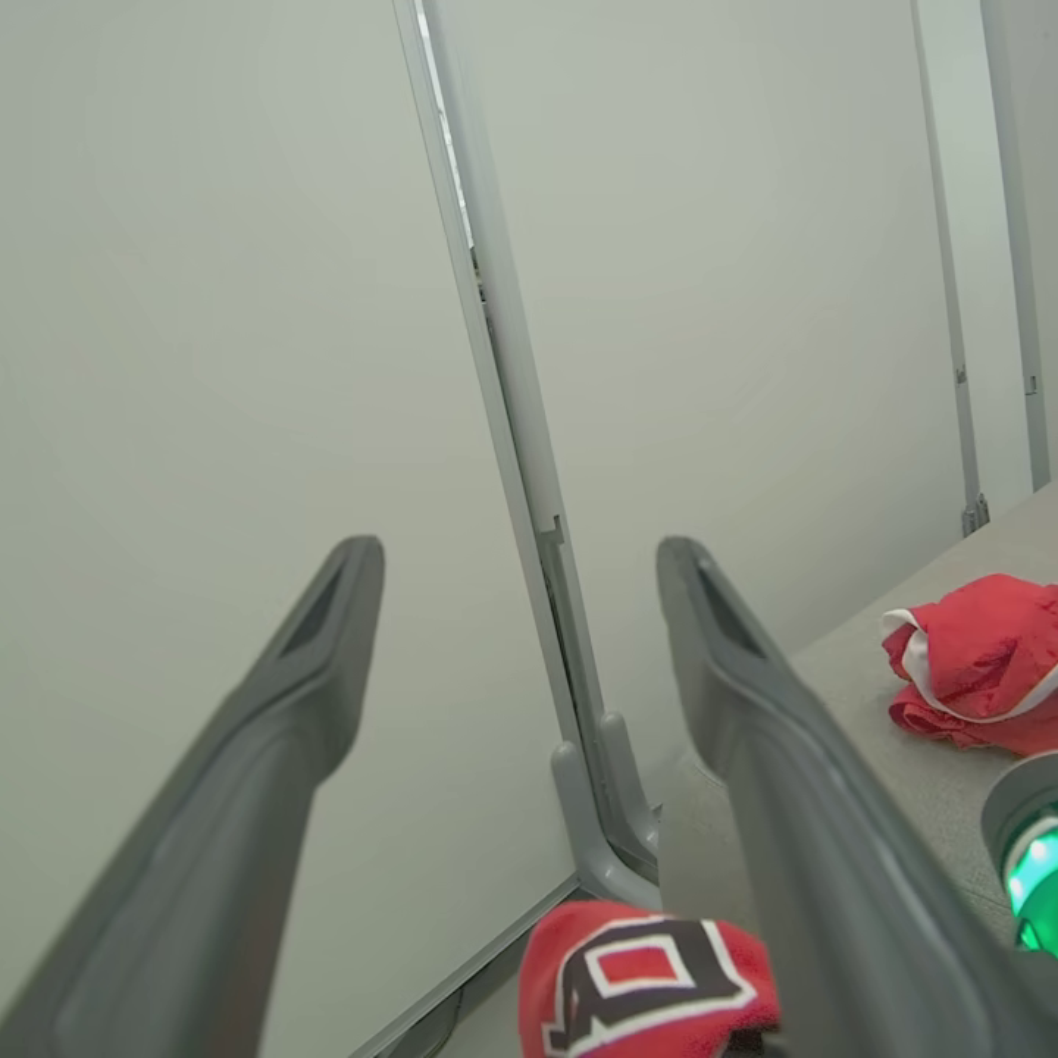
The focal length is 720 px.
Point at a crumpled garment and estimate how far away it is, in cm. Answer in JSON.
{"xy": [1005, 660], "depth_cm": 44.4}
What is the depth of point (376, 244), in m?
0.684
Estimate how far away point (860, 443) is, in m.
1.226
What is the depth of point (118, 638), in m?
0.560
